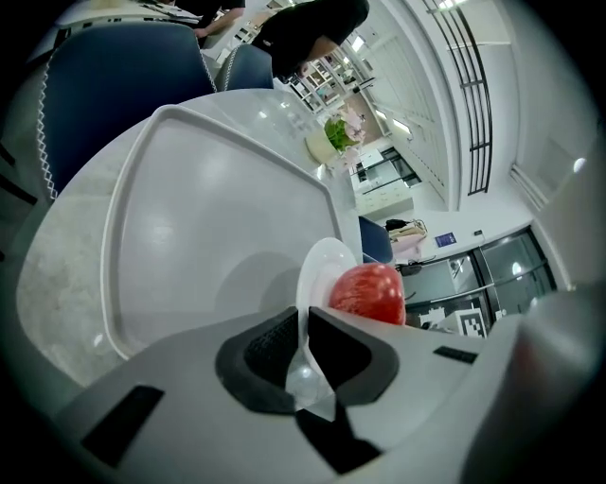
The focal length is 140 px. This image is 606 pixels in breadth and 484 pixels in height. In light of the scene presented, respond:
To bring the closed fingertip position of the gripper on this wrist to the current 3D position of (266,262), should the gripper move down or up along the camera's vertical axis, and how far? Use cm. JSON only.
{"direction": "up", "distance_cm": 2.4}

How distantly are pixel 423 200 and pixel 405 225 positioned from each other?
53.33 inches

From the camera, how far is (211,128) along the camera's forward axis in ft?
0.480

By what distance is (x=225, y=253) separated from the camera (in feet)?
0.462

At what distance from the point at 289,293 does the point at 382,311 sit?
126 millimetres

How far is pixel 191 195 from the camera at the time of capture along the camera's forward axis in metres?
0.123

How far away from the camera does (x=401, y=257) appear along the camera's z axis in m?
2.955

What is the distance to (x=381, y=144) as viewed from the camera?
518.8cm

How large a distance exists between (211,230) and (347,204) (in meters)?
0.580

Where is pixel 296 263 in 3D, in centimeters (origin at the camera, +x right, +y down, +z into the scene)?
(-1.2, 3.8, 22.7)

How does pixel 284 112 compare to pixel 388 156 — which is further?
pixel 388 156

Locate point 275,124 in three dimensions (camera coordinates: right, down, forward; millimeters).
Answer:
(-79, -317, 323)

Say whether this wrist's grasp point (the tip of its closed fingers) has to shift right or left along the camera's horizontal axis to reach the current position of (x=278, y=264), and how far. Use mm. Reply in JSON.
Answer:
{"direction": "left", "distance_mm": 43}

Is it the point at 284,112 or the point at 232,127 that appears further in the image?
the point at 284,112

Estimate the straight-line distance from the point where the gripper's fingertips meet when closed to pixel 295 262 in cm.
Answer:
11.9

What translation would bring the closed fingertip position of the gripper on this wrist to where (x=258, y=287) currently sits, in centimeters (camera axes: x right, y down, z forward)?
(-6.3, 0.4, 5.1)

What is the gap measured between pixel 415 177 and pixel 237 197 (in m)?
5.918

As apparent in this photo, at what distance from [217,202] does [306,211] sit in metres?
0.177

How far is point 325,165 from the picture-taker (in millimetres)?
525

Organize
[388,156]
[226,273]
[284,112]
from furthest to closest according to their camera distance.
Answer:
1. [388,156]
2. [284,112]
3. [226,273]

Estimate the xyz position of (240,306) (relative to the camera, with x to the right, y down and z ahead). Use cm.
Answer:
(-6.7, 7.2, 13.7)

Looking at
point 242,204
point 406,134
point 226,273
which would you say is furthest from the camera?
point 406,134

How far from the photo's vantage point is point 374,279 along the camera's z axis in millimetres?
122

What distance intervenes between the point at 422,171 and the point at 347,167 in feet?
17.400

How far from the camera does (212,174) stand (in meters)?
0.147

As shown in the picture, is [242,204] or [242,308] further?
[242,204]

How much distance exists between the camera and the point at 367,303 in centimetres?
11.6
